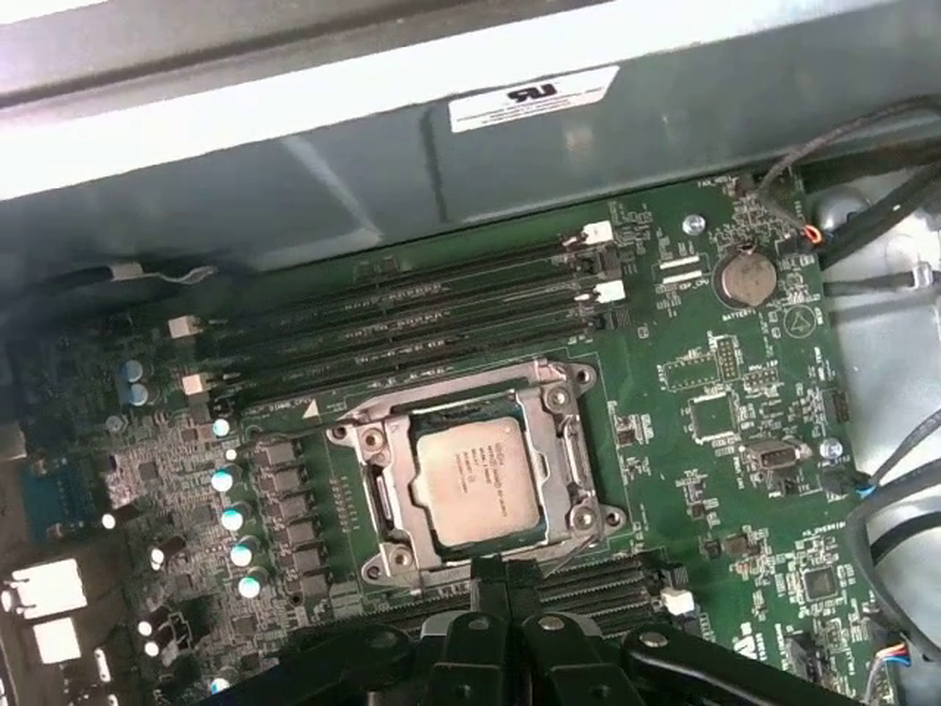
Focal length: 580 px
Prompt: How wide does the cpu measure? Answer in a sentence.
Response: The width across the cpu works out to 44 mm.

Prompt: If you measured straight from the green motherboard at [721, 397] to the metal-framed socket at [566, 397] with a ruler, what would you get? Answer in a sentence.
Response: distance from the green motherboard to the metal-framed socket is roughly 62 mm

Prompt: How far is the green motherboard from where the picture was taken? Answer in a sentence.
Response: In camera coordinates, the green motherboard has a depth of 223 mm.

